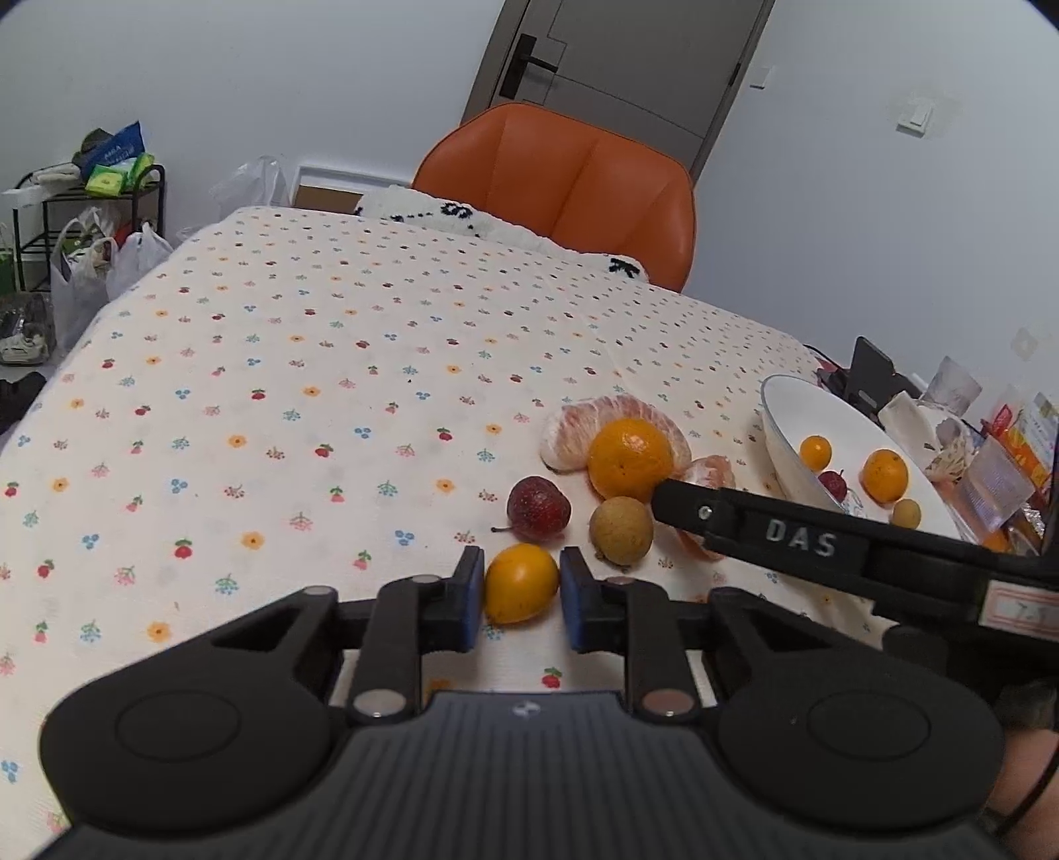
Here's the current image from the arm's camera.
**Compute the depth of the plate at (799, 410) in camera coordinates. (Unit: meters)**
Looks like 0.336 m.

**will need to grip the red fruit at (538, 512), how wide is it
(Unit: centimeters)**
Close to 2.4 cm.

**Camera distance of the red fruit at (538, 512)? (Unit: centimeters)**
Approximately 17.8 cm.

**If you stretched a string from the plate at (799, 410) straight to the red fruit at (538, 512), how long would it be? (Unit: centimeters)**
26.4 cm or so.

